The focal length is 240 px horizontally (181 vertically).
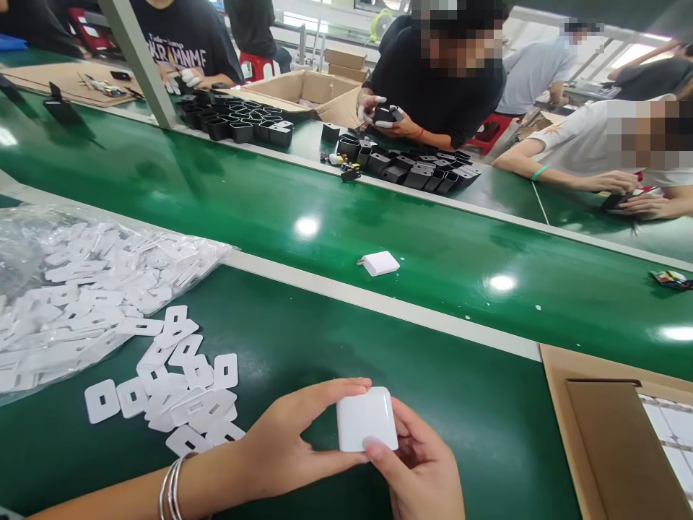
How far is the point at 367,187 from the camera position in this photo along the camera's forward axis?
0.679 meters

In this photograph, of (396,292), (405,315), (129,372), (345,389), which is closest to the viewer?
(345,389)

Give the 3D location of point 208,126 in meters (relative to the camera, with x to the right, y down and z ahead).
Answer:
(-0.377, -0.484, 0.623)

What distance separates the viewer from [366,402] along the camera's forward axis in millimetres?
218

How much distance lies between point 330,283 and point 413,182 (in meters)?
0.471

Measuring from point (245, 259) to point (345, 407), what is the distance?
309 millimetres

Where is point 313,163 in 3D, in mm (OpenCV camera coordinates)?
(-96, -373, 684)

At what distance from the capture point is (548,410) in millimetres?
356

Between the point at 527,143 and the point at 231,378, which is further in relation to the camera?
the point at 527,143

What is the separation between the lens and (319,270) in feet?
1.464

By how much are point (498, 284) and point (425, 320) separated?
21.4 cm

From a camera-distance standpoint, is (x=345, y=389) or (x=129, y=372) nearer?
(x=345, y=389)

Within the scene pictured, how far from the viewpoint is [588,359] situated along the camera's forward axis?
1.359 feet

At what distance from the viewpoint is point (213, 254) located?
0.379m

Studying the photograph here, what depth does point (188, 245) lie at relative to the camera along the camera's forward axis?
37.0cm

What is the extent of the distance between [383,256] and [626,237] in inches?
32.59

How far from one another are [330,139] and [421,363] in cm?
84.6

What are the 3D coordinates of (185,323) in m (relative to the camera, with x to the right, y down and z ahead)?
(-0.225, 0.117, 0.321)

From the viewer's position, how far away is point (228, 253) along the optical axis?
0.404 metres

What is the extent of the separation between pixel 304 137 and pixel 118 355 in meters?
0.941

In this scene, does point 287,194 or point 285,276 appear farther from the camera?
point 287,194

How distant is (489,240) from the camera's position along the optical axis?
0.610m

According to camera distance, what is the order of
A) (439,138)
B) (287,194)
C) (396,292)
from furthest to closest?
(439,138) > (287,194) > (396,292)
